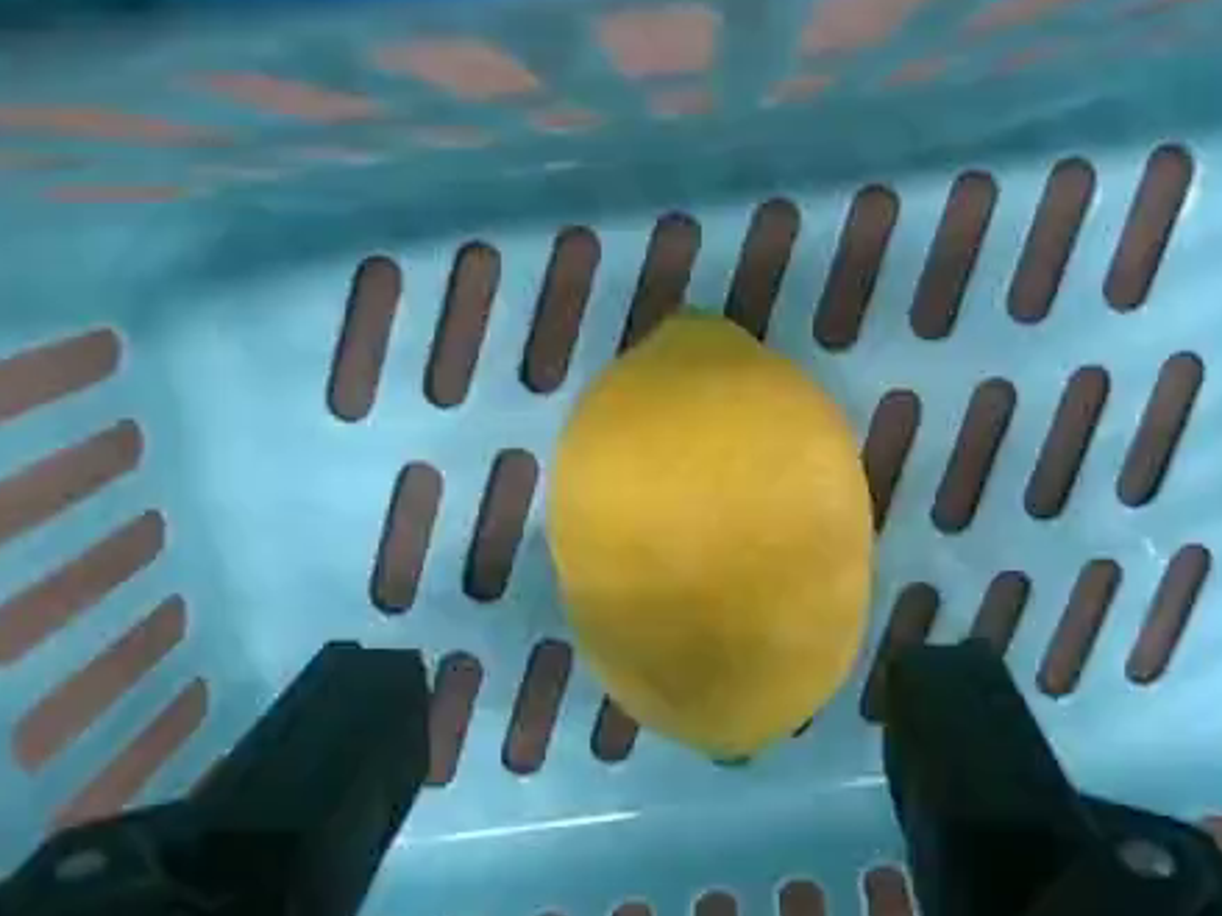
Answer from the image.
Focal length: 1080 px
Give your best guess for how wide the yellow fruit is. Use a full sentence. The span of the yellow fruit from edge to edge is 2.9 in.
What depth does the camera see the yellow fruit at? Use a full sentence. The yellow fruit sits 7.5 in from the camera.
